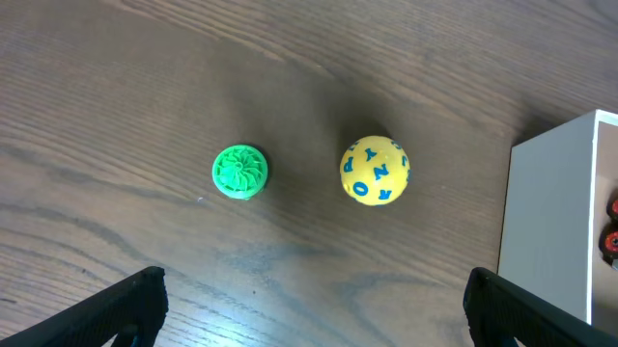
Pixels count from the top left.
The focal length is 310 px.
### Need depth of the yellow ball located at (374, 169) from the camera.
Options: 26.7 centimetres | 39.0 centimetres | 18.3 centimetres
26.7 centimetres

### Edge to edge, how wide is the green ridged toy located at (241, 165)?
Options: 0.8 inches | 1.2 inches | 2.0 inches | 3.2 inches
2.0 inches

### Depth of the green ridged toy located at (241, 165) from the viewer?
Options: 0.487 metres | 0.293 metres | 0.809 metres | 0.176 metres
0.293 metres

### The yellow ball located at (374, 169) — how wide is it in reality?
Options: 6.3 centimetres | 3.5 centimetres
6.3 centimetres

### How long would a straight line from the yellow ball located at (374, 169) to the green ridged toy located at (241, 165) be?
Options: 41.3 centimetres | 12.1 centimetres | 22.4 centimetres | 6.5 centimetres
12.1 centimetres

